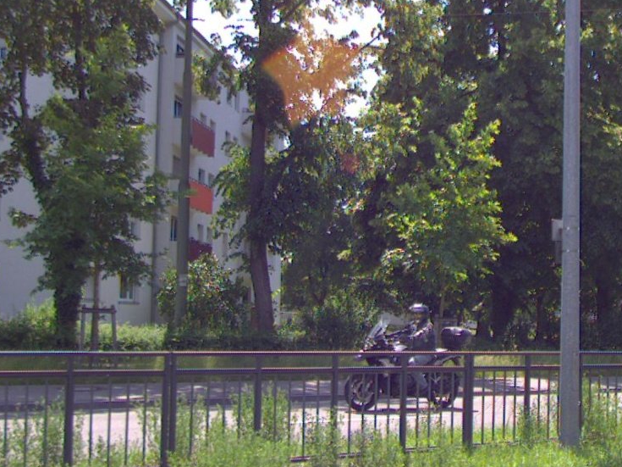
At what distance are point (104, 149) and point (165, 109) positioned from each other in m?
22.0

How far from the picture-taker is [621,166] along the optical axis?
2912 cm

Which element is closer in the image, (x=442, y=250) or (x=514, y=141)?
(x=442, y=250)

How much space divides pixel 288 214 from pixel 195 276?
3.09 m

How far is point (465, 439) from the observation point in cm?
732

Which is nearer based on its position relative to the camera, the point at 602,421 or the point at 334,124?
the point at 602,421

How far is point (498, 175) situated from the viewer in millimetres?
25758

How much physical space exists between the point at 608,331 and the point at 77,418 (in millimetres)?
23558

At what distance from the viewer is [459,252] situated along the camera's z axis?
19.9 m

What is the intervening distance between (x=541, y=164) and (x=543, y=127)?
5645 millimetres

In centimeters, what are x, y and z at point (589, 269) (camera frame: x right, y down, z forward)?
(1038, 131, 3048)

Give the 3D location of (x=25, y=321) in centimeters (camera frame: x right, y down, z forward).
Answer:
(-665, 199, 1978)

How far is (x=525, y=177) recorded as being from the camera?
2502 centimetres

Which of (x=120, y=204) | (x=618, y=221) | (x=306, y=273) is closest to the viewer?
(x=120, y=204)

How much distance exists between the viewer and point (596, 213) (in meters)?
26.2

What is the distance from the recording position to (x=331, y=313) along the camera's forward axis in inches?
908

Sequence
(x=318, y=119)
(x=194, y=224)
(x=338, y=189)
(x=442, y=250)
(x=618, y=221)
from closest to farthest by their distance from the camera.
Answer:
(x=442, y=250), (x=318, y=119), (x=338, y=189), (x=618, y=221), (x=194, y=224)

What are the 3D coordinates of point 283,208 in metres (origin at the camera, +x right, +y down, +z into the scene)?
(-0.73, -0.67, 23.83)

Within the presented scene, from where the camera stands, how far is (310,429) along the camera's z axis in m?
6.48

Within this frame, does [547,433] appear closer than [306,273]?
Yes

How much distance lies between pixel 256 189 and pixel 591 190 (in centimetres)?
1049

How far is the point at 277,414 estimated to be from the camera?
7.59 metres

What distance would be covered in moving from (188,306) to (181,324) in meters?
2.03
